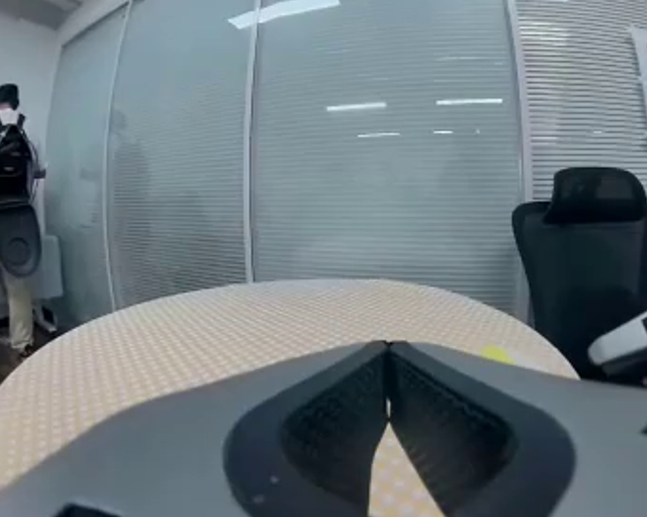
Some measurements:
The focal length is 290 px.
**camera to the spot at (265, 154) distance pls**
around 112.7 centimeters

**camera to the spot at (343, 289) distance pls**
around 88.5 centimeters

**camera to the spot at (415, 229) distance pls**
around 97.9 centimeters

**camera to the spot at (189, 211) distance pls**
around 131.5 centimeters

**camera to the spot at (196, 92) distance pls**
around 119.8 centimeters

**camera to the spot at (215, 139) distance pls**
around 119.8 centimeters

